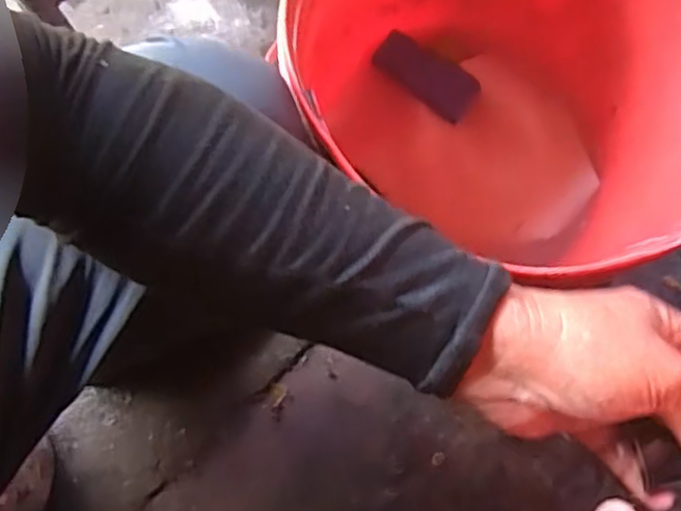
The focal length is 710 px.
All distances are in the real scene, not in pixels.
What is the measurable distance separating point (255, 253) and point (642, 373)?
0.544ft

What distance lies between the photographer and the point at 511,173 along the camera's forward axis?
693mm

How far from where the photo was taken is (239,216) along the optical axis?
28.3 cm

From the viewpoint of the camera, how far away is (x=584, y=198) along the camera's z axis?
2.215ft

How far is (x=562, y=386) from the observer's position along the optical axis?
0.293 meters

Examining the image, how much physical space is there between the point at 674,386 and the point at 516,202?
40.5 cm

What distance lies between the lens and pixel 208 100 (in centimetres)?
29.2

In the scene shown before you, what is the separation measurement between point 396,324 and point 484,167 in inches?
17.03

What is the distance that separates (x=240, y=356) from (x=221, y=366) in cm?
2.1

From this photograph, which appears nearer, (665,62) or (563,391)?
(563,391)

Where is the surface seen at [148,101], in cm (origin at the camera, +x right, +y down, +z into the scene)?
(-7.5, -6.0, 27.8)

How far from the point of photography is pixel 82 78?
0.273 metres

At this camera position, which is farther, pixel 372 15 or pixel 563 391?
pixel 372 15

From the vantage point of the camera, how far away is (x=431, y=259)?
0.297 meters

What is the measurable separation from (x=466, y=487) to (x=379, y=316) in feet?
1.585

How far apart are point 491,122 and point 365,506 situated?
1.321ft

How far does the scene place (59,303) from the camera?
377mm

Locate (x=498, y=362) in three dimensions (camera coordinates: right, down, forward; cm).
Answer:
(6.6, 4.5, 29.5)

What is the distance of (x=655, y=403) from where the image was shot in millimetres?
298

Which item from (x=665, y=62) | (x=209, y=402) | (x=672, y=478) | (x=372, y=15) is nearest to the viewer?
(x=672, y=478)

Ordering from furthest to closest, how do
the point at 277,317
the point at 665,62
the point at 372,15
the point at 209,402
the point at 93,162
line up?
the point at 209,402 → the point at 372,15 → the point at 665,62 → the point at 277,317 → the point at 93,162

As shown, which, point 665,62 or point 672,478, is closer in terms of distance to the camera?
point 672,478

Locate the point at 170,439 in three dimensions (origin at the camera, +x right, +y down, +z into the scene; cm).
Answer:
(-17.1, 18.6, 72.2)
